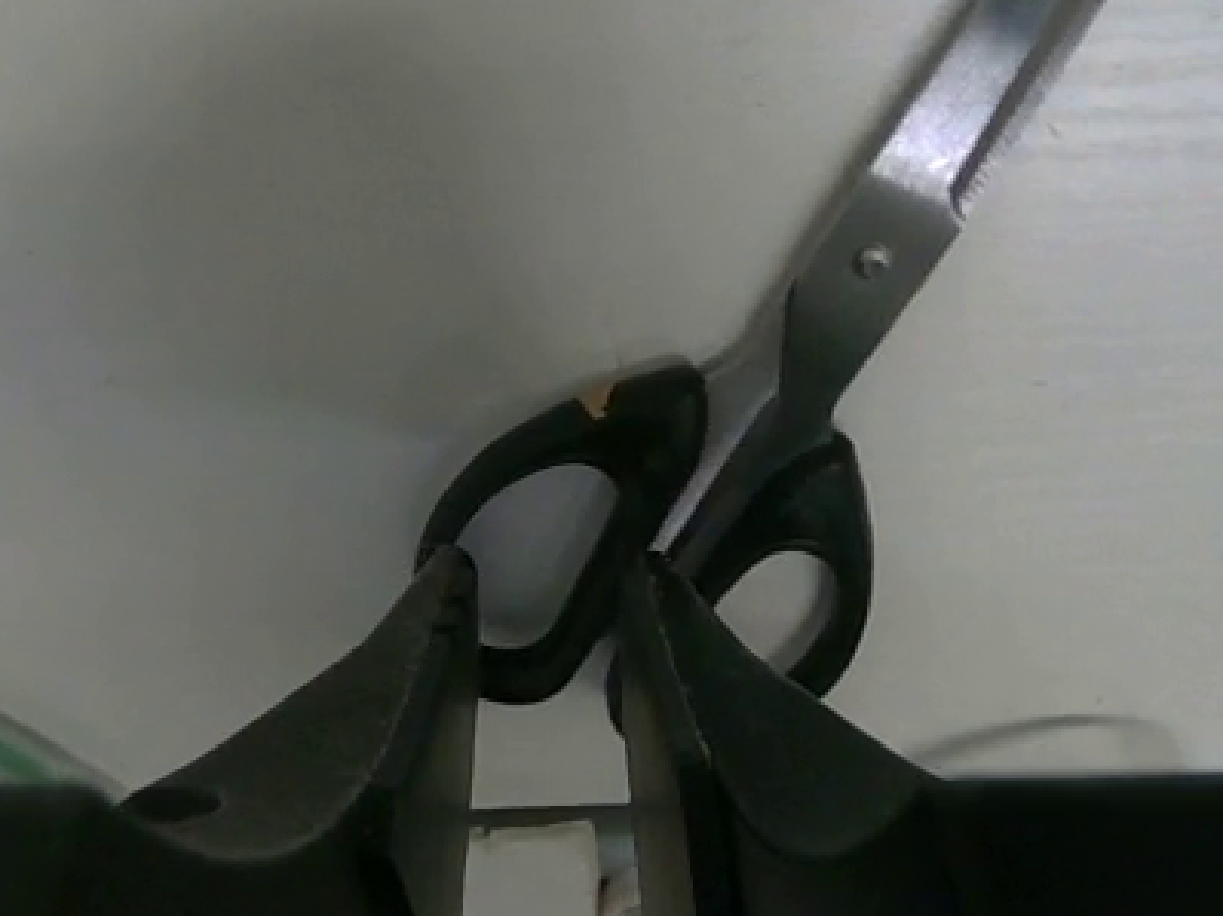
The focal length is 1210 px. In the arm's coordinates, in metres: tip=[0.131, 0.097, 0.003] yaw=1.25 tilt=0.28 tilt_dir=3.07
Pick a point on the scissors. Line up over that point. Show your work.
Scissors: pixel (727, 467)
Going straight down, the gripper lands at: (557, 477)
Offset right in the picture ≈ 0.023 m
Offset up in the picture ≈ 0.003 m
Picture right, in the arm's axes = (cos(yaw), sin(yaw)) = (cos(1.25), sin(1.25)) = (0.315, 0.949)
Picture up, in the arm's axes = (-sin(yaw), cos(yaw)) = (-0.949, 0.315)
Move = offset right × picture right + offset up × picture up = 0.023 × (0.315, 0.949) + 0.003 × (-0.949, 0.315) = (0.004, 0.023) m
Goal = tip + move = (0.131, 0.097) + (0.004, 0.023) = (0.135, 0.120) m
Length of the move = √(0.004² + 0.023²) = 0.023 m
Lined up to begin with (within 0.02 m)? 0.023 ≥ 0.02, so no
